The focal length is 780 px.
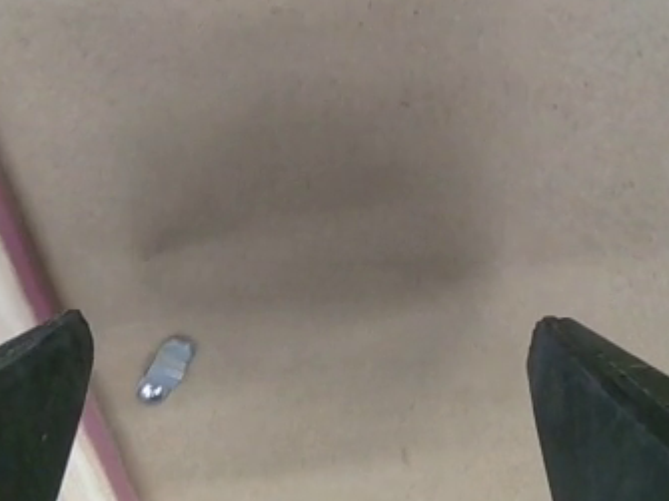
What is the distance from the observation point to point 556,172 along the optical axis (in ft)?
0.55

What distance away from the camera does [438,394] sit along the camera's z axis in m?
0.20

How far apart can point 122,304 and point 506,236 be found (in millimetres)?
89

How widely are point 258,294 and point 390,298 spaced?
3.1 cm

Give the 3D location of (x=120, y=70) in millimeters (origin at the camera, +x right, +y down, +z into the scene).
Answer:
(-42, -36, 155)

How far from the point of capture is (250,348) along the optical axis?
0.624 feet

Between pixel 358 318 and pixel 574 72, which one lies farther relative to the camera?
pixel 358 318

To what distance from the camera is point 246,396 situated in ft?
0.65

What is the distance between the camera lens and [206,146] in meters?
0.16

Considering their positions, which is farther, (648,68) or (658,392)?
(648,68)

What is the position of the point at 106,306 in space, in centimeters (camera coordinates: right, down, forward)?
(-5.3, 1.3, 18.2)

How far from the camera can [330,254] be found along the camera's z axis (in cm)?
17.9

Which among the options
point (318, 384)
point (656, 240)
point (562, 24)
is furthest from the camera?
point (318, 384)

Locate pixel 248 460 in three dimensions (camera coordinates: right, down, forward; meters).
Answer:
(-0.023, 0.055, 0.208)

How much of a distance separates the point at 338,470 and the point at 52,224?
0.321ft

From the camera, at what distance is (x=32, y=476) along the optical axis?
120mm

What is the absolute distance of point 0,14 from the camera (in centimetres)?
14.9

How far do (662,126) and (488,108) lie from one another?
0.123 ft

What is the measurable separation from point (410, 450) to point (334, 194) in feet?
0.25

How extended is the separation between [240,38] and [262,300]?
2.43 inches

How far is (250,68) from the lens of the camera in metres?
0.16

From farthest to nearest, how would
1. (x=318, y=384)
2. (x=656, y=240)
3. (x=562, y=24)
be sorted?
(x=318, y=384) > (x=656, y=240) > (x=562, y=24)

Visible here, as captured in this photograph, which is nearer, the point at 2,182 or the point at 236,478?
the point at 2,182
